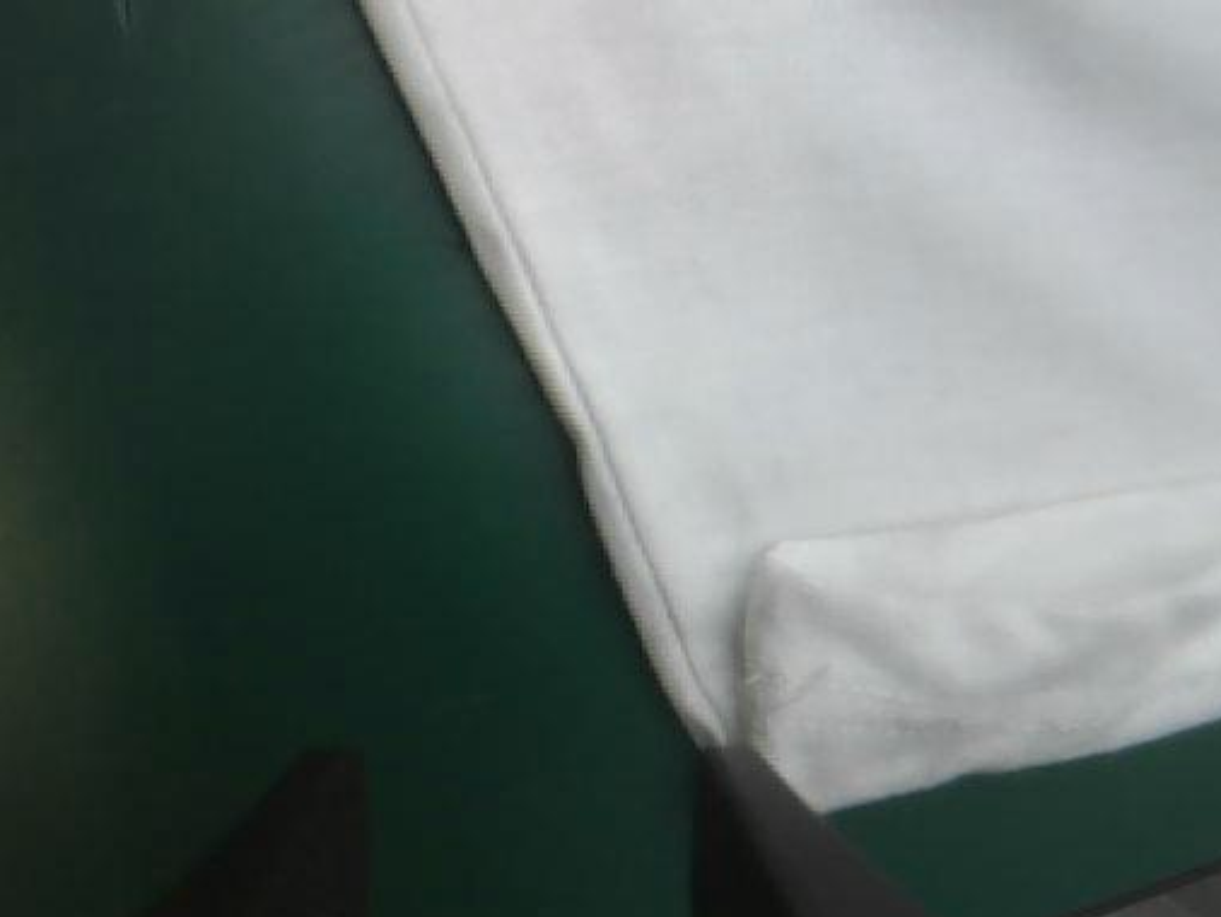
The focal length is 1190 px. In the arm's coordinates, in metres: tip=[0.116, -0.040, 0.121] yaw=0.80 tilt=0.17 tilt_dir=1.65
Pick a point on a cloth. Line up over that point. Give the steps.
Cloth: at (906, 300)
Where the gripper would land: (501, 676)
Error right in the picture ~ 0.057 m
Error up in the picture ~ 0.049 m
Picture right, in the arm's axes = (cos(yaw), sin(yaw)) = (cos(0.80), sin(0.80)) = (0.697, 0.717)
Picture up, in the arm's axes = (-sin(yaw), cos(yaw)) = (-0.717, 0.697)
Move = error right * picture right + error up * picture up = 0.057 * (0.697, 0.717) + 0.049 * (-0.717, 0.697) = (0.005, 0.075) m
New position = tip + move = (0.116, -0.040) + (0.005, 0.075) = (0.121, 0.035) m
Length of the move = sqrt(0.005**2 + 0.075**2) = 0.075 m
Lined up before the move (within 0.02 m)? 0.075 >= 0.02, so no
